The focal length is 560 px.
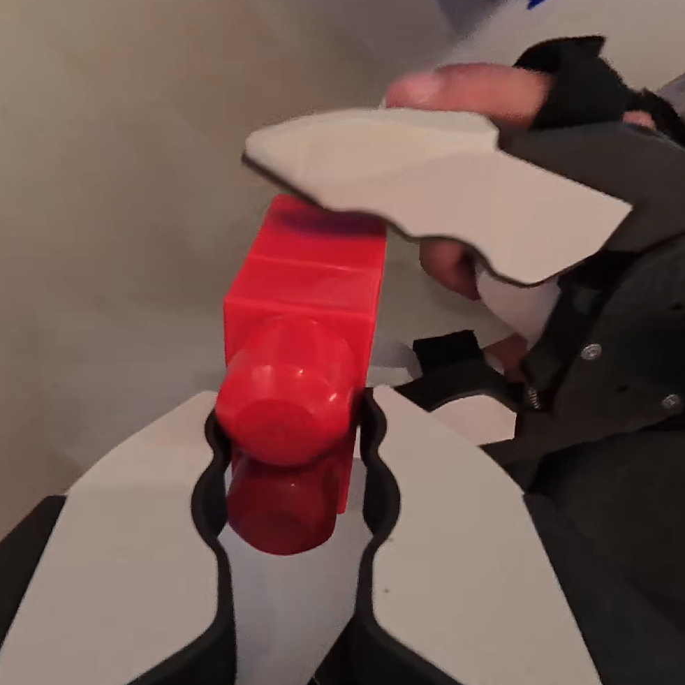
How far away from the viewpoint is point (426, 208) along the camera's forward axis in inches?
5.63

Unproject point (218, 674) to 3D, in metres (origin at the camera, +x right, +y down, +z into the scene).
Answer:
(-0.016, 0.043, 0.065)

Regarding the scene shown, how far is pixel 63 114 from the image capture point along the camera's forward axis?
0.877 feet

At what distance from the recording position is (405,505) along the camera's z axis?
0.088 m

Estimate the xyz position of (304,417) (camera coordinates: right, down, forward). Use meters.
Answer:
(-0.008, 0.015, 0.104)

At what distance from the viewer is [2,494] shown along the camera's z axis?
0.830 ft

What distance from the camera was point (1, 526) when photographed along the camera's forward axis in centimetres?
25.2

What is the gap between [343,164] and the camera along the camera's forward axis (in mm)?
137

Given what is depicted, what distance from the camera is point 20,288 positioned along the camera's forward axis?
0.258m

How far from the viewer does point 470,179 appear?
14.0 centimetres

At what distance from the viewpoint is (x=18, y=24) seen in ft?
0.851
